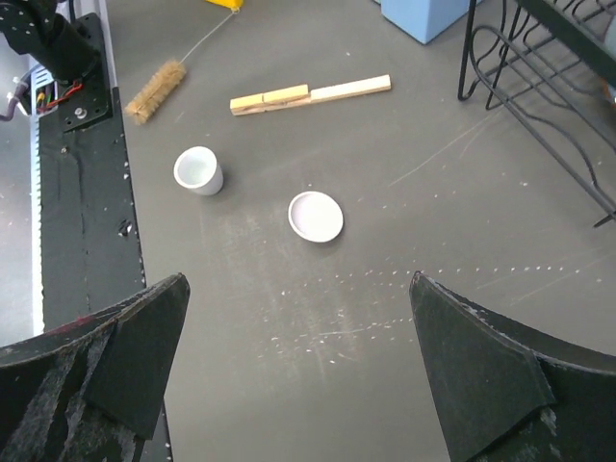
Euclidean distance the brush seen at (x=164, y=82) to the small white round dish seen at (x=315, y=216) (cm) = 26.3
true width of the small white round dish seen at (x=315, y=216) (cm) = 5.2
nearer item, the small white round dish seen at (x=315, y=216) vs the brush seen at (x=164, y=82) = small white round dish
